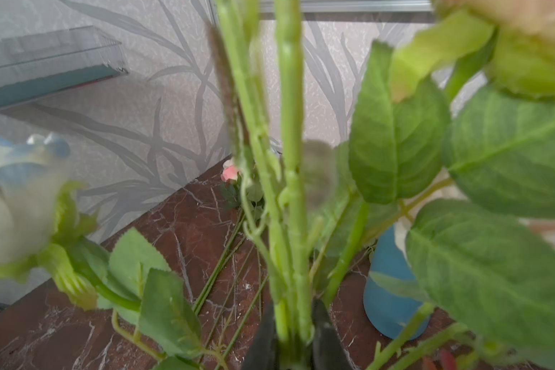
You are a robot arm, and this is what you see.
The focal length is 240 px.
Getting the blue-white rose to the teal cylinder vase means moving it which way on screen, right or left?
Right
i need to know: does the blue-white rose go farther from the camera or closer to the camera when it's moved to the teal cylinder vase?
Farther
The teal cylinder vase doesn't move. Which direction in the frame, up or down, does the blue-white rose have to travel to reach it?
Down
